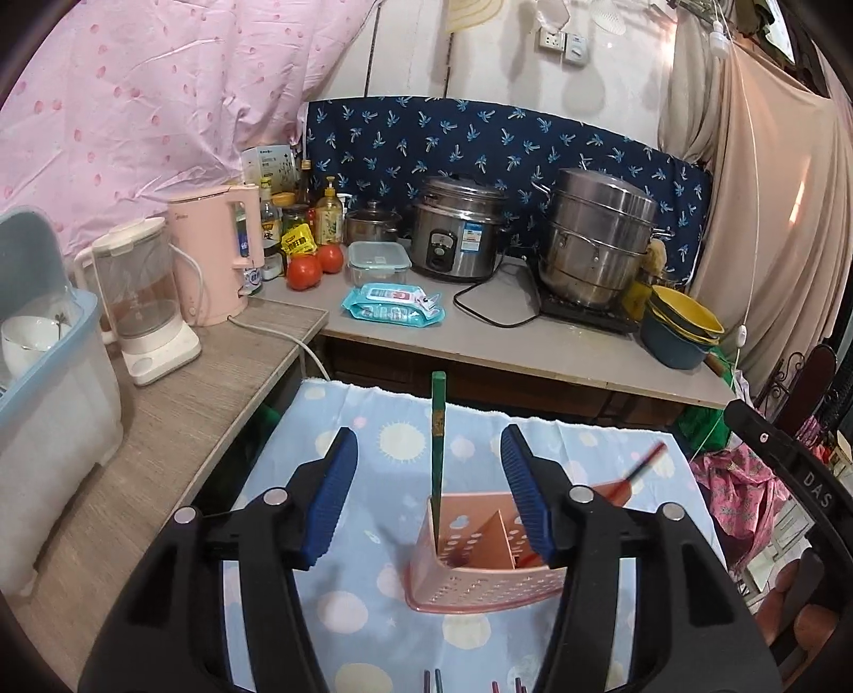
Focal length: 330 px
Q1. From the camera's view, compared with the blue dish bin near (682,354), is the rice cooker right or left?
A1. Left

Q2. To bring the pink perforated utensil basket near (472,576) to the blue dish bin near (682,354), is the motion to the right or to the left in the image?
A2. Right

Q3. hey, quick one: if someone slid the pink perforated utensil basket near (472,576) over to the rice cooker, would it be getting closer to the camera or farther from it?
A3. Farther

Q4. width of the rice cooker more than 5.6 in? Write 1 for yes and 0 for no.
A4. 1

